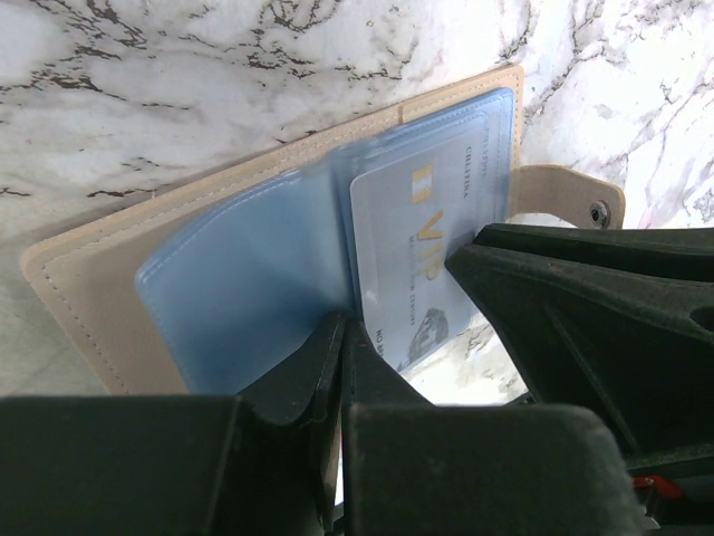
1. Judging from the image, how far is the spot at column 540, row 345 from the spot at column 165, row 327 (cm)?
10.9
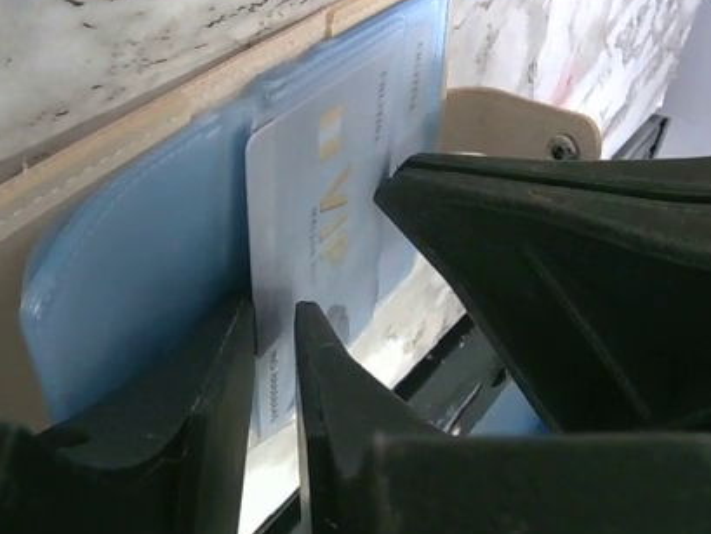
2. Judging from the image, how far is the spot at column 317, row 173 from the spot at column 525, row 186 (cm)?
4.7
